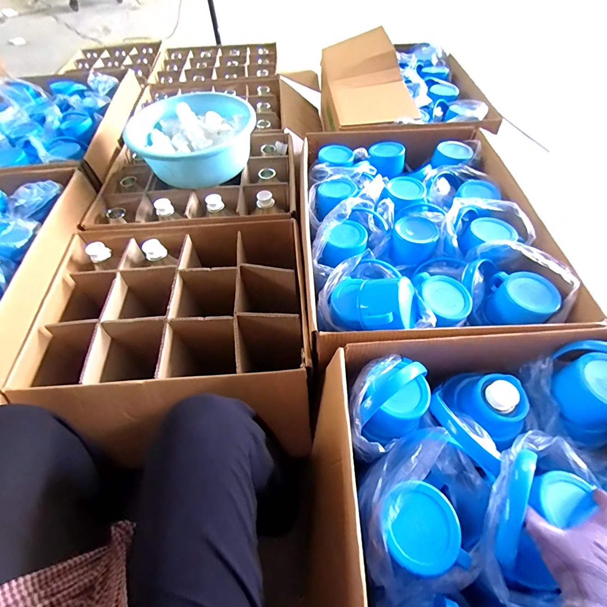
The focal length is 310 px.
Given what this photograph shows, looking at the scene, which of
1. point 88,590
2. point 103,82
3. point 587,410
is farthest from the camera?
point 103,82

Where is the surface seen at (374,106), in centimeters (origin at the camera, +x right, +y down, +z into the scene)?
(24.1, -66.6, 106.0)

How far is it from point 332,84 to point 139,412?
121.6 centimetres

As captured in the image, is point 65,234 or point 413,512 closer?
point 413,512

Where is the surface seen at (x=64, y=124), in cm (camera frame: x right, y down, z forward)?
(-84.1, -62.9, 110.1)

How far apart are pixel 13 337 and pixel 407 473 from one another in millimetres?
810

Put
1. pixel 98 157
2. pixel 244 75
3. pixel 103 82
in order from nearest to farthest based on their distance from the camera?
pixel 98 157 → pixel 103 82 → pixel 244 75

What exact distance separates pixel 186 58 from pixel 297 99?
604mm

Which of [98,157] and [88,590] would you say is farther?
[98,157]

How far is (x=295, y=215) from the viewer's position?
2.835 feet

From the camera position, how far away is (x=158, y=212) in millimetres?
895

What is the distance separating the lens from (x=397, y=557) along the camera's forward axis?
1.271 ft

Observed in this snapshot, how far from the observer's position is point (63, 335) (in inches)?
27.62

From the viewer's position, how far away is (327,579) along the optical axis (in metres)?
0.481

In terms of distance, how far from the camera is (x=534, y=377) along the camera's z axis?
574 millimetres

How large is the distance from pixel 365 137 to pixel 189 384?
848 mm

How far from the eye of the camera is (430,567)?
1.261 feet

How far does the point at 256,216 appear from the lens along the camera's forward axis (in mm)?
861

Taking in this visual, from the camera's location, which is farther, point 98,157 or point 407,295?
point 98,157

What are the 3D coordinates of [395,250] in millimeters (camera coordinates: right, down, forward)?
(217, -125, 735)

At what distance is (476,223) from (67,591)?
0.938 metres

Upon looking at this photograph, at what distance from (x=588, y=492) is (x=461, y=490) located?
15.7 cm

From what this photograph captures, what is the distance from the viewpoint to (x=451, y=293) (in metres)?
0.604
